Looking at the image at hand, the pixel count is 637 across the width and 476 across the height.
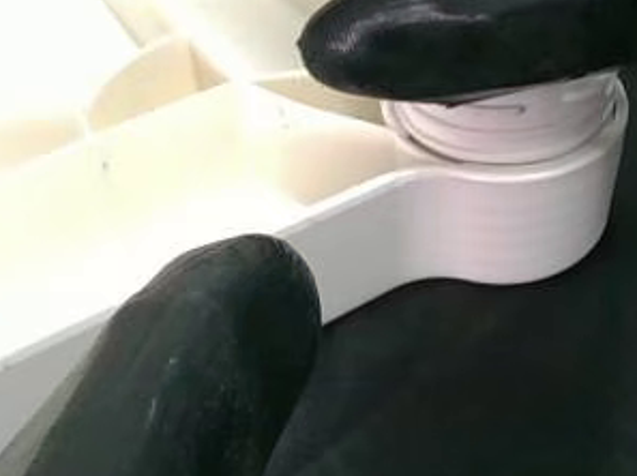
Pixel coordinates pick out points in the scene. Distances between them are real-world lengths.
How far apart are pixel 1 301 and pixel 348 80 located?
2.74 inches

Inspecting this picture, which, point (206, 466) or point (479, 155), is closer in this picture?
point (206, 466)

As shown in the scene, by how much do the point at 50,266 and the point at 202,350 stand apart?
0.279 ft

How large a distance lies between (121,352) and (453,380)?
85 millimetres

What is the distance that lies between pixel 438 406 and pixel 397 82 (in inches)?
2.17

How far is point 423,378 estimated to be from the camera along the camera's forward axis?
0.479ft

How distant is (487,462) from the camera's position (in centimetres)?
13.6

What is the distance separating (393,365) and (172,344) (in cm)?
8.1

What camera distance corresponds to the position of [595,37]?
0.115 meters

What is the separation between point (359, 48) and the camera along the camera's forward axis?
11.8 cm

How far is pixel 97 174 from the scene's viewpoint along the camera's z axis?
5.67 inches

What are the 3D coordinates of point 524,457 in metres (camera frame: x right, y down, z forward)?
(0.033, 0.036, 0.136)

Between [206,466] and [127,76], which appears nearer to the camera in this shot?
[206,466]

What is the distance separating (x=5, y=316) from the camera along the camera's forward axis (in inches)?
5.88

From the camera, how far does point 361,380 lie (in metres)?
0.147

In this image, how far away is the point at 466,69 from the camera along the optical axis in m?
0.117

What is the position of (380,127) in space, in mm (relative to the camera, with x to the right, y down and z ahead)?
(10, -18, 140)

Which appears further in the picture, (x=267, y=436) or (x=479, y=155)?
(x=479, y=155)

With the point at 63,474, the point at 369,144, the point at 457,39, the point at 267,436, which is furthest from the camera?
the point at 369,144

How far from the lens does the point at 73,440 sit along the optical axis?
2.47 inches

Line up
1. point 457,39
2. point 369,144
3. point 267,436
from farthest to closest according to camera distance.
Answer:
point 369,144 → point 457,39 → point 267,436

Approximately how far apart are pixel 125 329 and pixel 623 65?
81mm

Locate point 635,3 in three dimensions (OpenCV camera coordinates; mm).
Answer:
(43, -32, 113)
